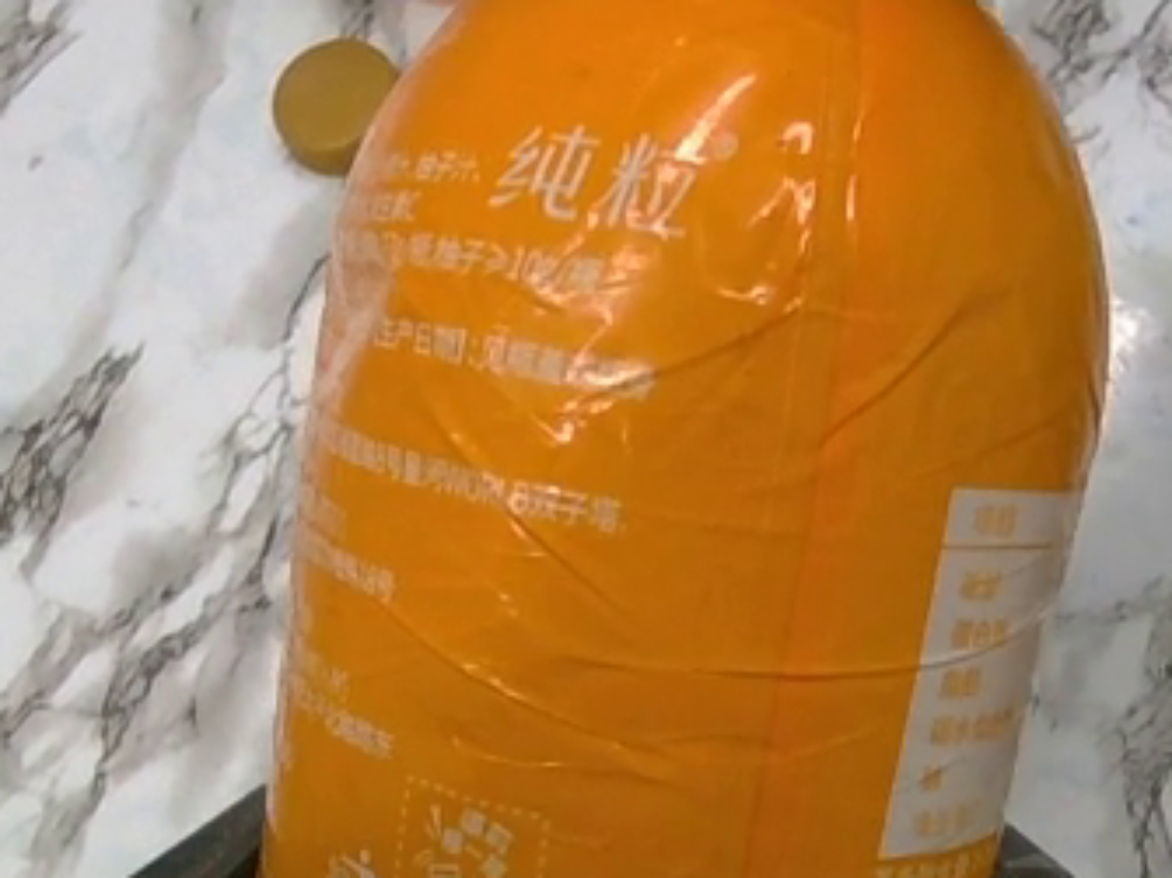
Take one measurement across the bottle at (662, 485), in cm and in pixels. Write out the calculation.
Actual size ≈ 5.9 cm
Edge pixels: (301, 449), (1074, 527)
Size in pixels = √((1074 − 301)² + (527 − 449)²) = 777 px
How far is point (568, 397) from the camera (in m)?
0.088
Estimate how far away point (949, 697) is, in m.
0.098
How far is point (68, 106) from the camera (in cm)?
43.1
